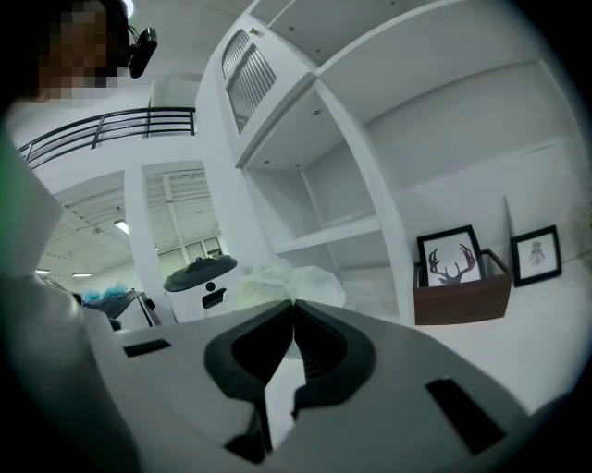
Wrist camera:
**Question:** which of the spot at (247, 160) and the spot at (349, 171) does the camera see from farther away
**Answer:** the spot at (349, 171)

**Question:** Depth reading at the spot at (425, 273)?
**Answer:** 257 mm

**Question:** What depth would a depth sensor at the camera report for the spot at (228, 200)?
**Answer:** 1105 mm

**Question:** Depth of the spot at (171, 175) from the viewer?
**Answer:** 1626 mm

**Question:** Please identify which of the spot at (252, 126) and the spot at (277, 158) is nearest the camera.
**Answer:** the spot at (252, 126)

